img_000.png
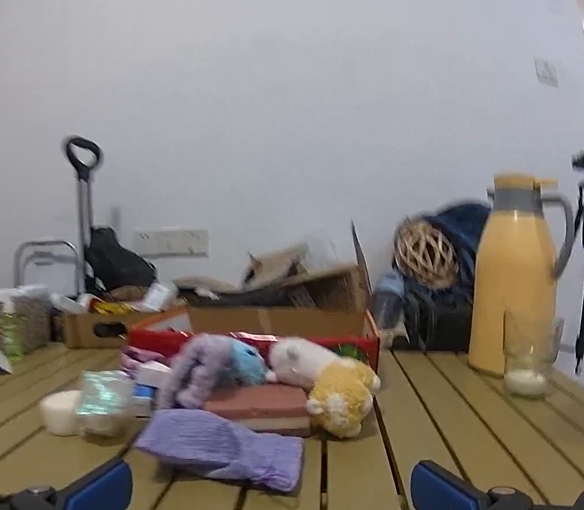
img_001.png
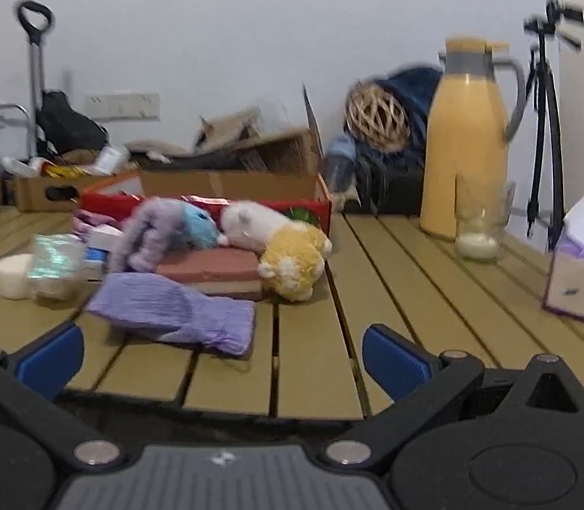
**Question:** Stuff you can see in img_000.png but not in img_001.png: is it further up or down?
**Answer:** Up

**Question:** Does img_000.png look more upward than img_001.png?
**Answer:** Yes

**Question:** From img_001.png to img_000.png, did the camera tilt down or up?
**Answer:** Up

